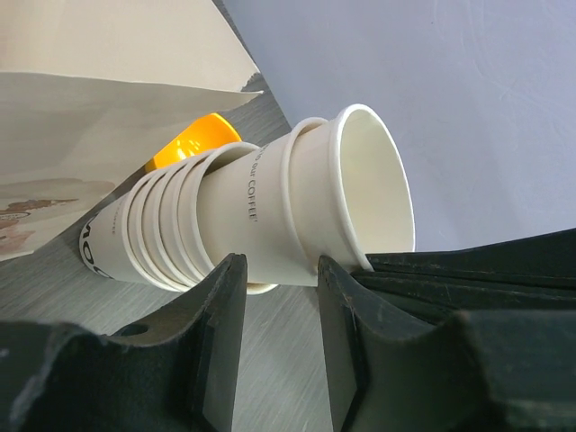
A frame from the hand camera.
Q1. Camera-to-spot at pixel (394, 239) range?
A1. about 19.8 centimeters

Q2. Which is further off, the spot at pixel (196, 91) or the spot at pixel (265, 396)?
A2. the spot at pixel (265, 396)

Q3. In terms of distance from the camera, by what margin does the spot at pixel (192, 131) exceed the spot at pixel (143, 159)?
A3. about 23.6 centimeters

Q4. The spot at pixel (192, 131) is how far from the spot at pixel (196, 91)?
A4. about 30.1 centimeters

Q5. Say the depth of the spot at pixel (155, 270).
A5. about 21.9 centimeters

